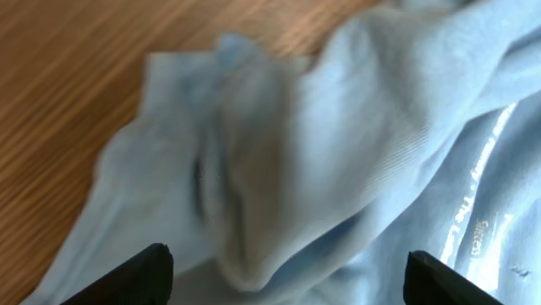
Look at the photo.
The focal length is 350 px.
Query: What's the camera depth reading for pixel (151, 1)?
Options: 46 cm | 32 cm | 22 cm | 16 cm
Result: 16 cm
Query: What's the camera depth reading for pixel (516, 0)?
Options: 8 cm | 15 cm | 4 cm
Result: 15 cm
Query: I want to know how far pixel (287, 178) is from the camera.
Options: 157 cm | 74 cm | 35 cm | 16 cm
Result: 16 cm
